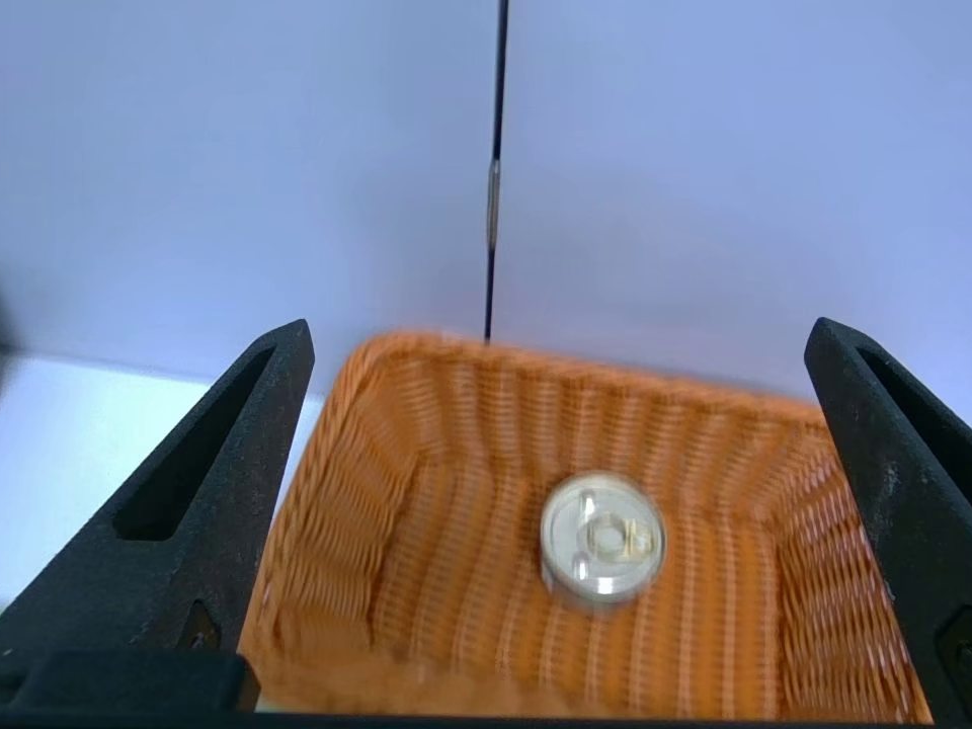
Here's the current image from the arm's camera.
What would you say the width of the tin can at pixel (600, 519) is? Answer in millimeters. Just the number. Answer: 65
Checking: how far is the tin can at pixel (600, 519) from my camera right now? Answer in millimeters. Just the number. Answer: 356
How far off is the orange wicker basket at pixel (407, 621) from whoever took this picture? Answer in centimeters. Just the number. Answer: 35.1
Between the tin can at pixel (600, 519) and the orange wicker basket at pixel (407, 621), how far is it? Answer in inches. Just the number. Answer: 4.6
